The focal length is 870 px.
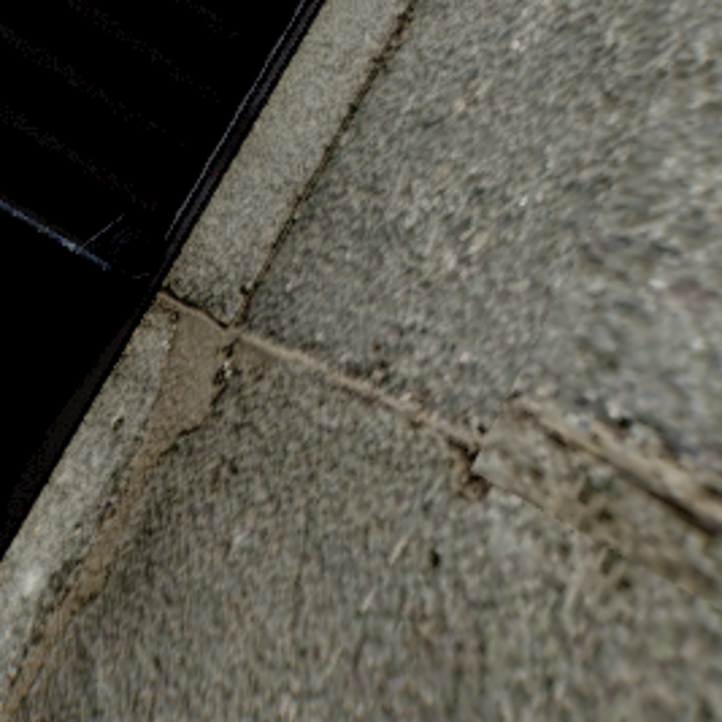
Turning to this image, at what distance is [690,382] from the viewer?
2.73 meters

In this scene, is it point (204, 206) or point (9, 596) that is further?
point (204, 206)

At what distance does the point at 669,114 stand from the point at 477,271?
0.88 metres

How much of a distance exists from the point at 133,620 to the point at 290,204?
94.3 inches

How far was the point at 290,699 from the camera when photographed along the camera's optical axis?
10.6 feet

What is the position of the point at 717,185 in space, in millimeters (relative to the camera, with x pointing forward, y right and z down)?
(2892, 1104, -582)

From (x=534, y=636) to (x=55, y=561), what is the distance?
360cm

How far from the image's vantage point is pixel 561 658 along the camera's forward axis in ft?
8.31

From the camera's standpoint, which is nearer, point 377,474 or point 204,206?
point 377,474

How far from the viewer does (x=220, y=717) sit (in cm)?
348

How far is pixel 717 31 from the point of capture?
3094mm

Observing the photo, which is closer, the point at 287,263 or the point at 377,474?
the point at 377,474

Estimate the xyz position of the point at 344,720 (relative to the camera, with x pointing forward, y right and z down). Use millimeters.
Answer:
(3008, -85, 1088)

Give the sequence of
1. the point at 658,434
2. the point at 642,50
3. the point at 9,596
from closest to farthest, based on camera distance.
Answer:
the point at 658,434
the point at 642,50
the point at 9,596

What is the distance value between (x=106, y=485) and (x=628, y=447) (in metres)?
3.44

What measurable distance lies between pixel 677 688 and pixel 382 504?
123cm

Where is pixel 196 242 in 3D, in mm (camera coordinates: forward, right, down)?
(6054, -1194, -865)

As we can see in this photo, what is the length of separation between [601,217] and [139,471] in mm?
3044

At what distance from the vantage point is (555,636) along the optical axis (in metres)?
2.57

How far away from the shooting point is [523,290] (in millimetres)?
3239

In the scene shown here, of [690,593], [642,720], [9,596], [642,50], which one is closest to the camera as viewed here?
[642,720]

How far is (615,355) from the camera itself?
290 cm

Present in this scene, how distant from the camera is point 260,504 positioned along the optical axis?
3912mm
